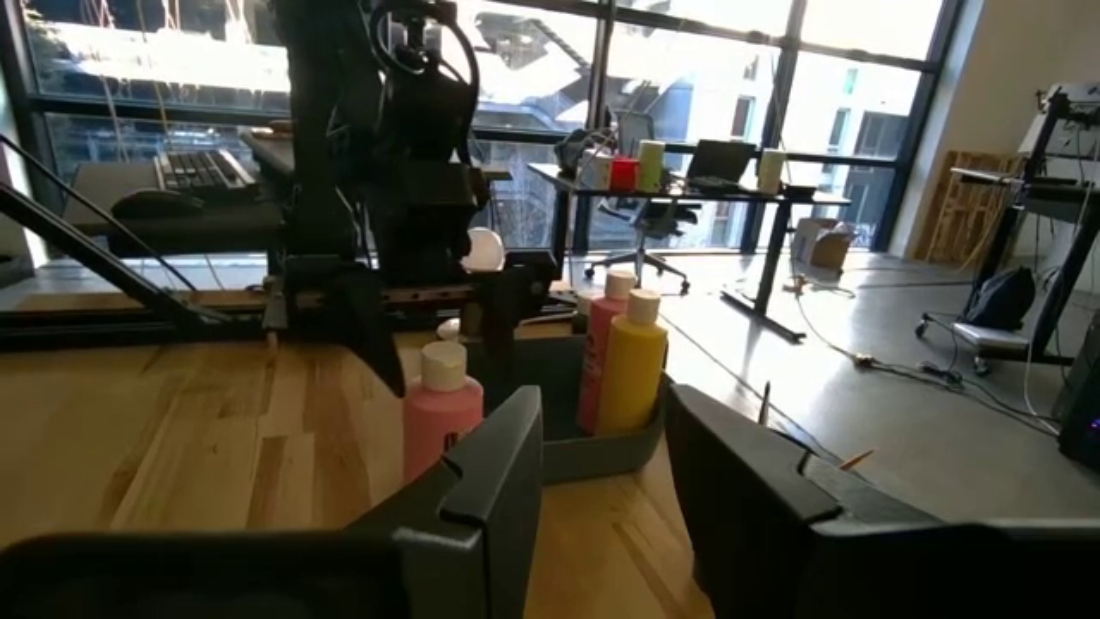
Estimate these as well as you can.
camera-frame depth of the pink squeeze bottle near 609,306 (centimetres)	50.5
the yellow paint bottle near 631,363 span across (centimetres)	5.1
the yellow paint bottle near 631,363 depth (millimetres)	471
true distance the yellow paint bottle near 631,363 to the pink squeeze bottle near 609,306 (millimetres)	61
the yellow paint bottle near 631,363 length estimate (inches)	5.1
